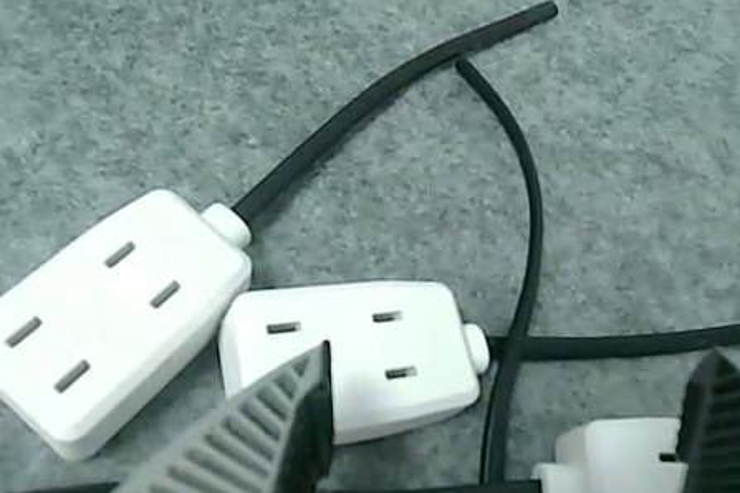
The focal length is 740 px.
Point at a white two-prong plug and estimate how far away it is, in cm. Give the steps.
Pixel: (88, 336)
Endpoints: (11, 408), (216, 203)
Apparent size = √((216 − 11)² + (408 − 203)²) = 290 px
Actual size ≈ 5.7 cm
Distance = focal length × actual size / apparent size = 740 × 5.7 / 290 = 14.5 cm
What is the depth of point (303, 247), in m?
0.178
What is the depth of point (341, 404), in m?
0.142
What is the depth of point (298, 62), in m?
0.201
